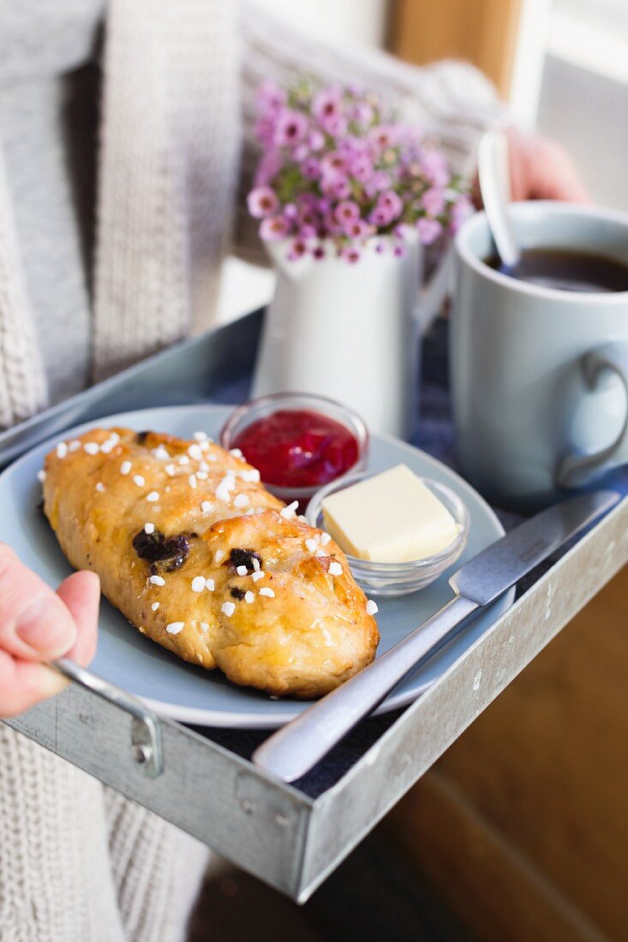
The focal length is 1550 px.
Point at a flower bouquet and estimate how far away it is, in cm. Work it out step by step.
Location: (347, 244)
Edges: (338, 88), (373, 427)
Size in the image = √((373 − 338)² + (427 − 88)²) = 341 px
True size ≈ 16.5 cm
Distance from the camera = focal length × true size ÷ size in the image = 1550 × 16.5 ÷ 341 = 75.0 cm
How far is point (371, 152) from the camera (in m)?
0.731
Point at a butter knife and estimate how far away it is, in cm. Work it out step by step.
Location: (428, 634)
Edges: (267, 771), (612, 491)
Size in the image = √((612 − 267)² + (771 − 491)²) = 444 px
True size ≈ 17.1 cm
Distance from the camera = focal length × true size ÷ size in the image = 1550 × 17.1 ÷ 444 = 59.7 cm
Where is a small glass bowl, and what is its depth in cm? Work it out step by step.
Location: (398, 571)
Edges: (306, 516), (457, 557)
Size in the image = √((457 − 306)² + (557 − 516)²) = 156 px
True size ≈ 6.5 cm
Distance from the camera = focal length × true size ÷ size in the image = 1550 × 6.5 ÷ 156 = 64.6 cm
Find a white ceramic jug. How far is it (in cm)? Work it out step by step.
Location: (347, 331)
Edges: (284, 243), (398, 435)
Size in the image = √((398 − 284)² + (435 − 243)²) = 223 px
True size ≈ 11.0 cm
Distance from the camera = focal length × true size ÷ size in the image = 1550 × 11.0 ÷ 223 = 76.5 cm
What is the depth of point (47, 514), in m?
0.666
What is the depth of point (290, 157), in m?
0.751
